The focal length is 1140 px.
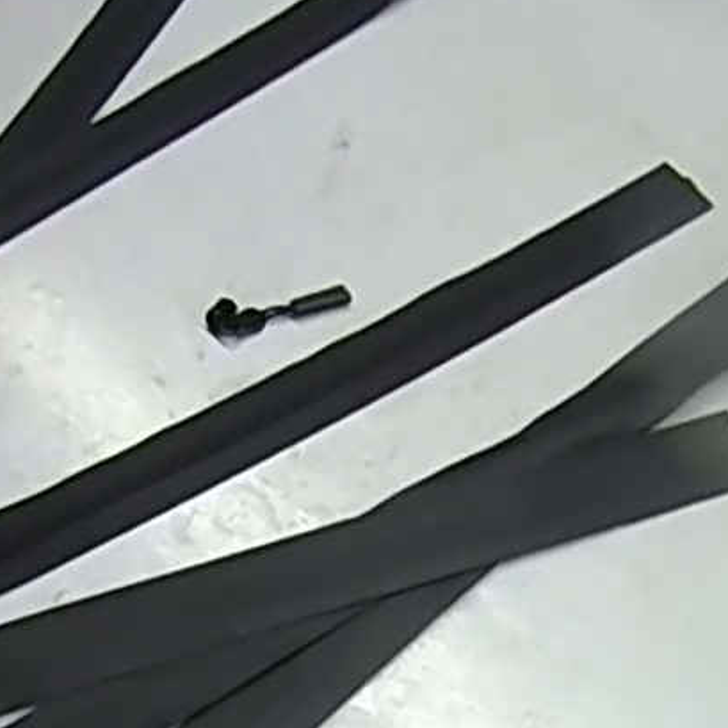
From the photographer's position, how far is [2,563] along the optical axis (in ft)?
1.291

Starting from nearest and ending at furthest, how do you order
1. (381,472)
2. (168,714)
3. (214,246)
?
(168,714)
(381,472)
(214,246)

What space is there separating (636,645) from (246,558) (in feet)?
0.461

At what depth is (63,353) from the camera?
44.1cm

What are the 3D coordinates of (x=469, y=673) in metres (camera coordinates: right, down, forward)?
(0.036, 0.107, 0.390)

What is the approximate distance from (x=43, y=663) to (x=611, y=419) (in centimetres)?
23.1

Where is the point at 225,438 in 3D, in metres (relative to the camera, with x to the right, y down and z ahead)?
(-0.053, 0.028, 0.431)

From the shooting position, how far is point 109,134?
1.661 ft

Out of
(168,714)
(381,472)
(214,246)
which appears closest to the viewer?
(168,714)

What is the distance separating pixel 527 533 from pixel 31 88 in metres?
0.295

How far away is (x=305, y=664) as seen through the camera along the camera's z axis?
383 millimetres

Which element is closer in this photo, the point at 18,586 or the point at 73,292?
the point at 18,586

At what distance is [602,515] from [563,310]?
0.092 meters

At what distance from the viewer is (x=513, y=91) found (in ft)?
1.787

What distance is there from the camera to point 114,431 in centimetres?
42.6

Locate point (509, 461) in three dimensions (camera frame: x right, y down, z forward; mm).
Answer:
(55, 37, 436)

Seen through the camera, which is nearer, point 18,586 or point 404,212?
point 18,586

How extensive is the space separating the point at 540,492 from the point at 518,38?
240 millimetres

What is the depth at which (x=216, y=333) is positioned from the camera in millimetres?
452

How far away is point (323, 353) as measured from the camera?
1.492 feet

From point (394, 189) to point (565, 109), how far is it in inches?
3.72

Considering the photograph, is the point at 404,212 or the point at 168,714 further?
the point at 404,212

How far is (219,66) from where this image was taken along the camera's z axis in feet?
1.752
